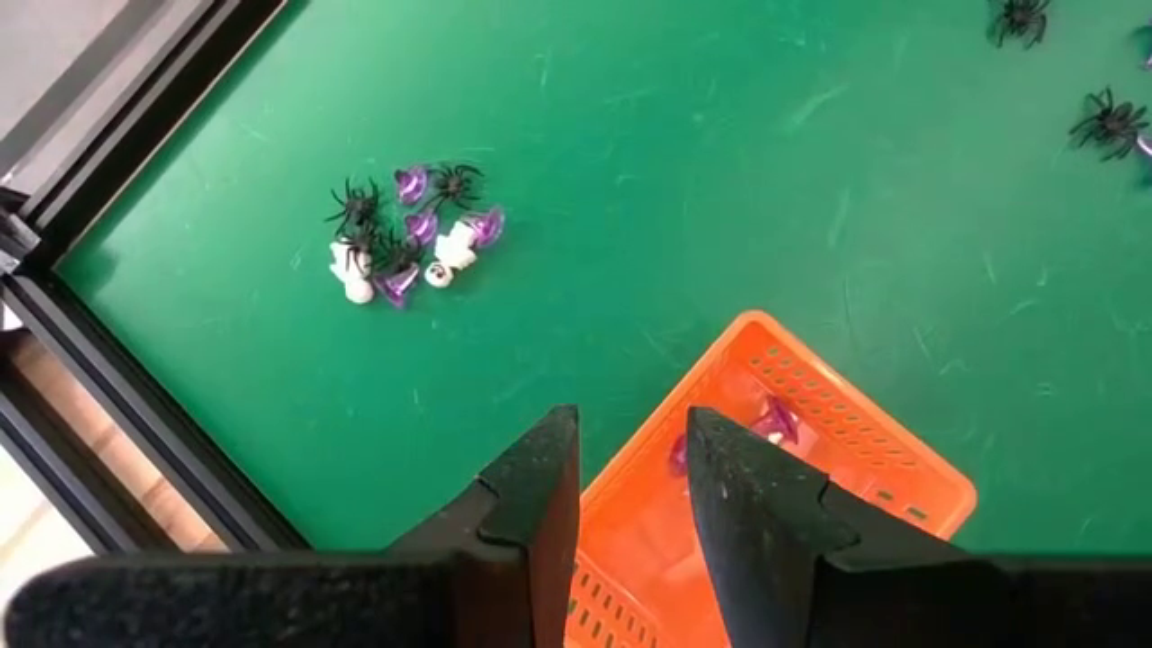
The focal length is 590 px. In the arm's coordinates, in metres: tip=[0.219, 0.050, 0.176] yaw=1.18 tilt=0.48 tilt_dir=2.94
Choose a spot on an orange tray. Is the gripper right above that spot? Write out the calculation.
Orange tray: at (641, 605)
Spot straight below the gripper: (639, 413)
Gap right in the image ≈ 0.000 m
Gap up in the image ≈ -0.092 m
Image right, in the arm's axes = (cos(yaw), sin(yaw)) = (cos(1.18), sin(1.18)) = (0.381, 0.925)
Image up, in the arm's axes = (-sin(yaw), cos(yaw)) = (-0.925, 0.381)
Move = gap right × image right + gap up × image up = 0.000 × (0.381, 0.925) + (-0.092) × (-0.925, 0.381) = (0.085, -0.035) m
New position = tip + move = (0.219, 0.050) + (0.085, -0.035) = (0.304, 0.015) m
Length of the move = √(0.085² + (-0.035)²) = 0.092 m
Lined up (within 0.02 m)? 0.092 ≥ 0.02, so no
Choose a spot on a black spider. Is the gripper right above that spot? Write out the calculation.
Black spider: at (1113, 125)
Spot straight below the gripper: (639, 413)
Gap right in the image ≈ 0.228 m
Gap up in the image ≈ 0.136 m
Image right, in the arm's axes = (cos(yaw), sin(yaw)) = (cos(1.18), sin(1.18)) = (0.381, 0.925)
Image up, in the arm's axes = (-sin(yaw), cos(yaw)) = (-0.925, 0.381)
Move = gap right × image right + gap up × image up = 0.228 × (0.381, 0.925) + 0.136 × (-0.925, 0.381) = (-0.039, 0.263) m
New position = tip + move = (0.219, 0.050) + (-0.039, 0.263) = (0.180, 0.313) m
Length of the move = √((-0.039)² + 0.263²) = 0.266 m
Lined up (within 0.02 m)? 0.266 ≥ 0.02, so no
